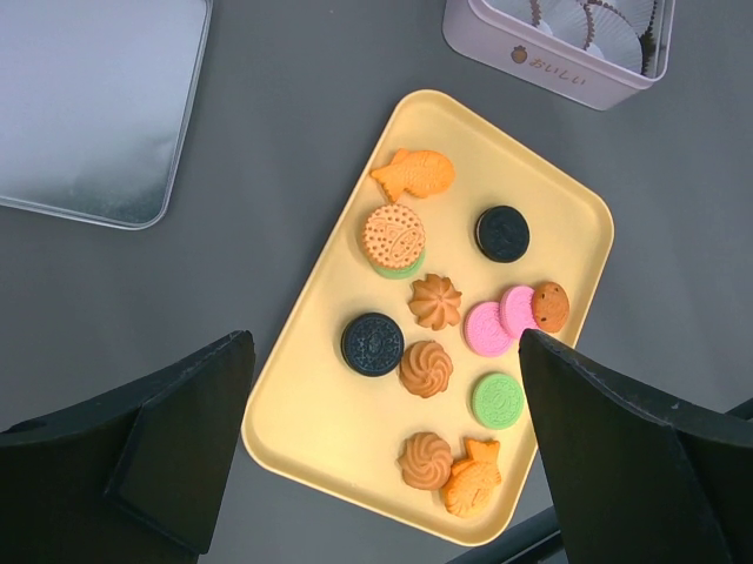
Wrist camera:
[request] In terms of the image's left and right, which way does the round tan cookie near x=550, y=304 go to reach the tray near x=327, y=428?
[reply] left
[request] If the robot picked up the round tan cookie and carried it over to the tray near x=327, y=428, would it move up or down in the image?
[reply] down
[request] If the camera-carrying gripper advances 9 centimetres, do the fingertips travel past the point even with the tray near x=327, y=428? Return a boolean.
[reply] true
